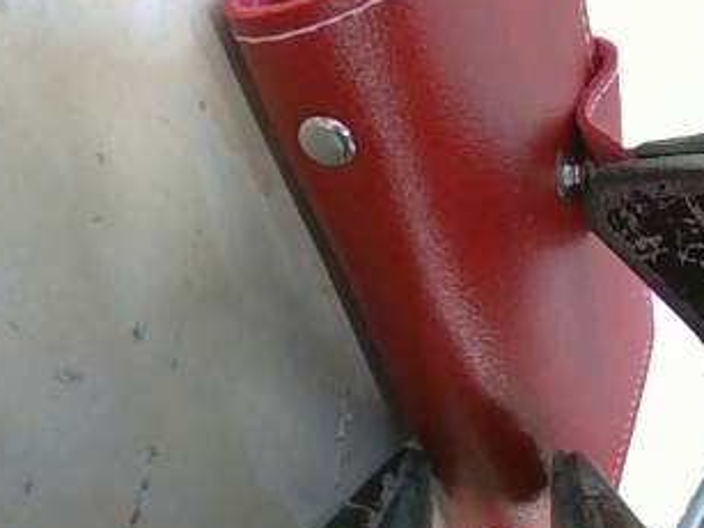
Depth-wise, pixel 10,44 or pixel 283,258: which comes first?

pixel 10,44

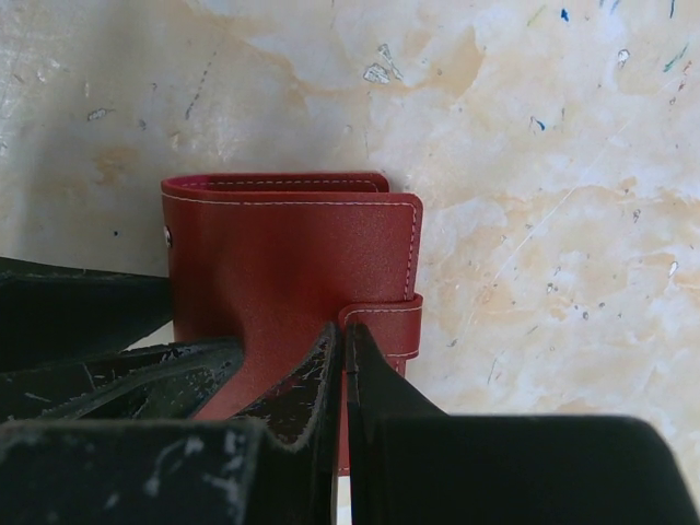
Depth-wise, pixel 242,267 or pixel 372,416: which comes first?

pixel 372,416

